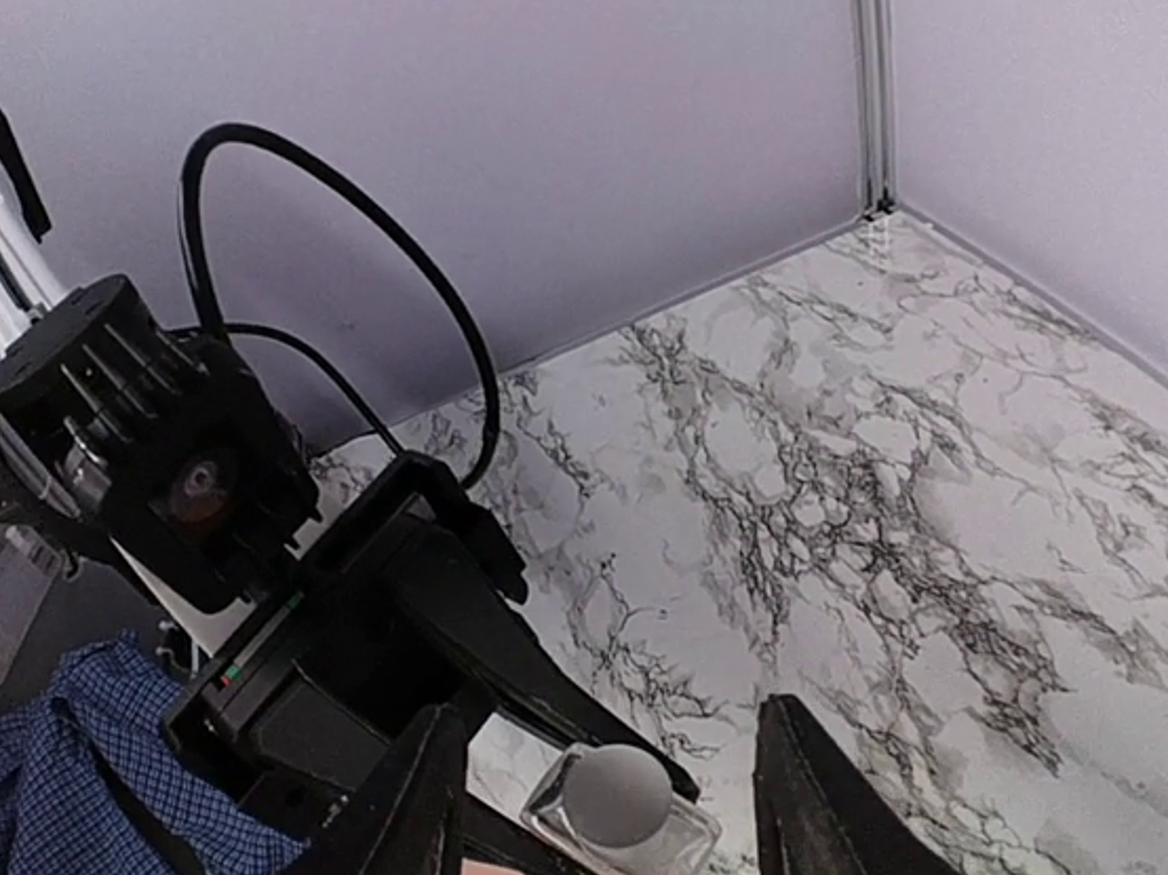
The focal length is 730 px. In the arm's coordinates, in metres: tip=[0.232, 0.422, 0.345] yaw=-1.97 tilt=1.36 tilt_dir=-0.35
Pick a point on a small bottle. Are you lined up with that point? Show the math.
Small bottle: pixel (608, 806)
Going straight down, the gripper lands at: (612, 740)
Offset right in the picture: about -0.001 m
Offset up in the picture: about -0.009 m
Picture right, in the arm's axes = (cos(yaw), sin(yaw)) = (cos(-1.97), sin(-1.97)) = (-0.389, -0.921)
Picture up, in the arm's axes = (-sin(yaw), cos(yaw)) = (0.921, -0.389)
Move = offset right * picture right + offset up * picture up = -0.001 * (-0.389, -0.921) + (-0.009) * (0.921, -0.389) = (-0.008, 0.004) m
New position = tip + move = (0.232, 0.422) + (-0.008, 0.004) = (0.224, 0.426) m
Distance to move = sqrt((-0.008)^2 + 0.004^2) = 0.009 m
Lined up (within 0.02 m)? 0.009 < 0.02, so yes
